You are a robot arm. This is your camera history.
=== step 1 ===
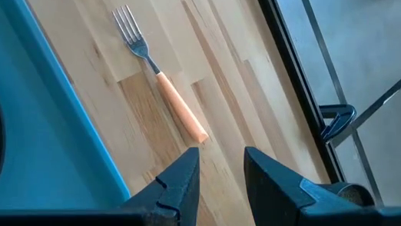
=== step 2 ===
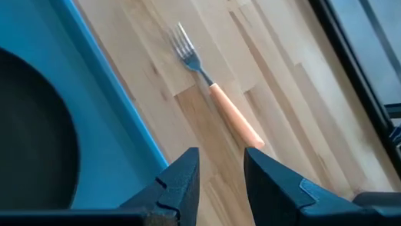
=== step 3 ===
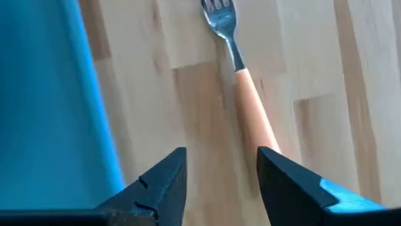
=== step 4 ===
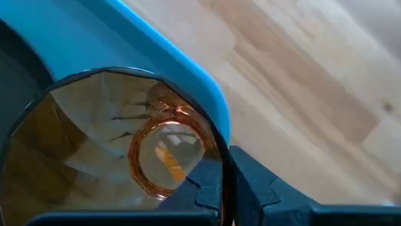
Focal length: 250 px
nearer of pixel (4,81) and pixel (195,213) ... pixel (195,213)
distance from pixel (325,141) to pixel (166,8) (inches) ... 8.3
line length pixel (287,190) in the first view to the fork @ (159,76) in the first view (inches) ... 11.3
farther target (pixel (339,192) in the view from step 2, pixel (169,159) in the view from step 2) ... pixel (339,192) in the view from step 2
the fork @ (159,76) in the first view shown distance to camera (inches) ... 13.2
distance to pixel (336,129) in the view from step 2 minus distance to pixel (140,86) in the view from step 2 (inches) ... 3.2
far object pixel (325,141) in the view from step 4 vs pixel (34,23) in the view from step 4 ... pixel (325,141) in the view from step 4
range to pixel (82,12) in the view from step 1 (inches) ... 11.8
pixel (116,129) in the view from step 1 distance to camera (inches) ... 12.2
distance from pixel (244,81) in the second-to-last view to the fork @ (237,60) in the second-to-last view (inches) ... 0.7
